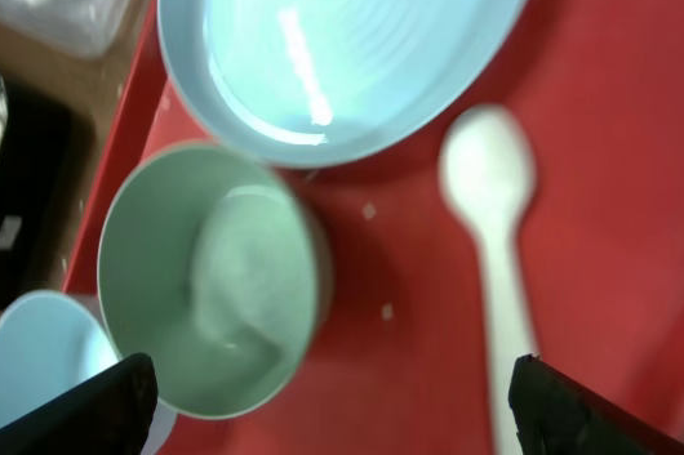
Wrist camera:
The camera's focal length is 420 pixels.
(1) Relative to the gripper, how far over to the left or right is the white spoon at (487, 169)?
Solution: That's 6.3 cm to the right.
(2) Relative to my fingertips, how far to the side is the light teal bowl at (214, 262)?
Solution: Roughly 6.6 cm to the left for the light teal bowl at (214, 262).
(3) Forward gap along the gripper's pointing direction between gripper tips and the light teal bowl at (214, 262)?
Solution: 13.0 cm.
(4) How far is the white spoon at (487, 169) beyond where the jaws currently end, along the gripper axis?
Solution: Close to 9.4 cm.
